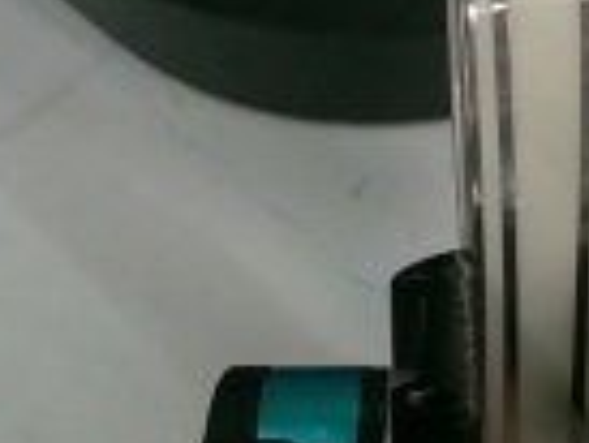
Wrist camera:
Which one is closer to the lens, the spot at (199, 165) or the spot at (586, 139), in this image?
the spot at (586, 139)
Checking: how far is the spot at (126, 247) from my camera right now?
about 171 mm
Is the spot at (582, 75) less than 200 mm from the camera? Yes or no?
yes
Which object lies further away from the lens, the spot at (358, 415) or the spot at (19, 333)?
the spot at (19, 333)
Estimate the camera's range to the spot at (49, 354).
about 165 mm
Let me check the distance from the spot at (358, 415) to the spot at (49, 354).
about 97 mm
